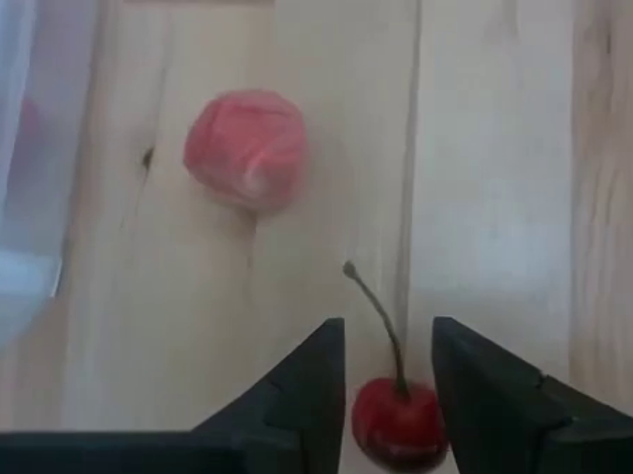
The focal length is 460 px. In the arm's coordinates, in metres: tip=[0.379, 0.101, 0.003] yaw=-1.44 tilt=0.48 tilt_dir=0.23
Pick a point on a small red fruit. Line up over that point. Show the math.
Small red fruit: at (395, 412)
Going straight down, the gripper lands at: (388, 331)
Offset right in the image ≈ 0.001 m
Offset up in the image ≈ -0.018 m
Image right, in the arm's axes = (cos(yaw), sin(yaw)) = (cos(-1.44), sin(-1.44)) = (0.130, -0.991)
Image up, in the arm's axes = (-sin(yaw), cos(yaw)) = (0.991, 0.130)
Move = offset right × image right + offset up × image up = 0.001 × (0.130, -0.991) + (-0.018) × (0.991, 0.130) = (-0.018, -0.003) m
Target = tip + move = (0.379, 0.101) + (-0.018, -0.003) = (0.361, 0.098) m
Length of the move = √((-0.018)² + (-0.003)²) = 0.018 m
Lined up before moving (within 0.02 m)? 0.018 < 0.02, so yes
